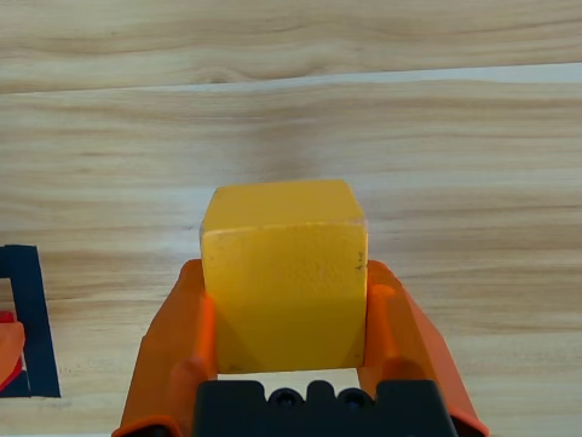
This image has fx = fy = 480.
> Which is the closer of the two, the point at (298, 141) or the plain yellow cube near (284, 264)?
plain yellow cube near (284, 264)
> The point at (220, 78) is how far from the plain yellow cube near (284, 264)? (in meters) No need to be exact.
0.17
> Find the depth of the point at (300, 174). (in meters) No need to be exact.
0.27
